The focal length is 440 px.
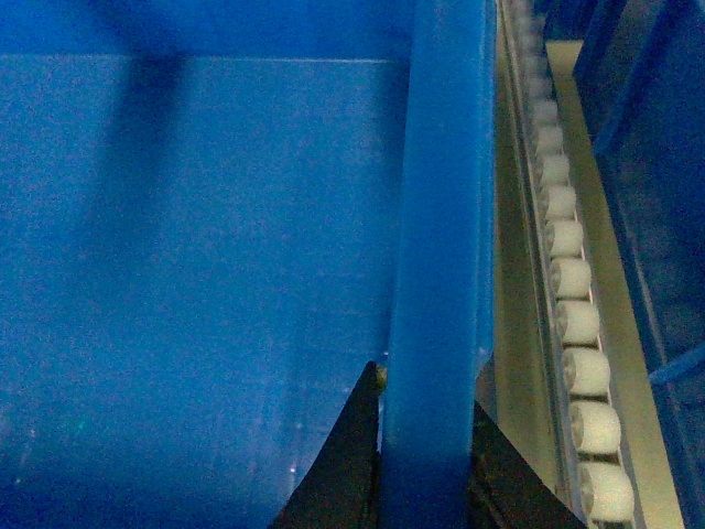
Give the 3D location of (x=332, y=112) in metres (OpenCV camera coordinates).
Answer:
(-0.018, -0.105, 0.289)

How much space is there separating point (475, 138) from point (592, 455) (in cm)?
25.6

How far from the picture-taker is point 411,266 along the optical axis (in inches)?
3.05

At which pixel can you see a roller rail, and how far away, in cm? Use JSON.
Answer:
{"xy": [573, 321], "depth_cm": 30.9}

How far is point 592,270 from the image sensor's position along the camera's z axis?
334 millimetres

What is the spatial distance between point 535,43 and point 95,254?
457mm

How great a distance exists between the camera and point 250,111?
294mm

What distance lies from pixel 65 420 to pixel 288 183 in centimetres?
18.4

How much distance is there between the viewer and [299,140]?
0.284 metres

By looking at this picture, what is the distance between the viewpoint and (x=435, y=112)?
0.088 meters

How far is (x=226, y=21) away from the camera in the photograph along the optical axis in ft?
0.929

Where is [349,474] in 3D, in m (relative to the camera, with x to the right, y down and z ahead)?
(-0.002, 0.031, 0.068)

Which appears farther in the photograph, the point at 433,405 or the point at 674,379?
the point at 674,379

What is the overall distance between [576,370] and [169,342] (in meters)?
0.255

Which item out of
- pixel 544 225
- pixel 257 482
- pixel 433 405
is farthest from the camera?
pixel 544 225

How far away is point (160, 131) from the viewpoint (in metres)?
0.295

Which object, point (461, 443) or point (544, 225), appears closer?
point (461, 443)

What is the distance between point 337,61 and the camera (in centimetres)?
30.1
